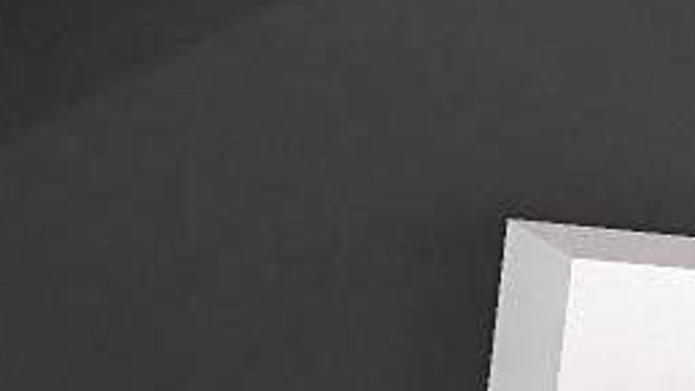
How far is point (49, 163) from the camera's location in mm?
175

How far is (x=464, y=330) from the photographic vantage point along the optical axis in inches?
7.12

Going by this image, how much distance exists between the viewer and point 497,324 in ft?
0.590

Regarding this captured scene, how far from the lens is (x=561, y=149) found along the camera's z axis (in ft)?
0.587

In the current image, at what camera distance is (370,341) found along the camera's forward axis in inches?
7.10

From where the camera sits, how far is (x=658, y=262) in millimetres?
142

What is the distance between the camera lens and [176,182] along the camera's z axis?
0.177 metres
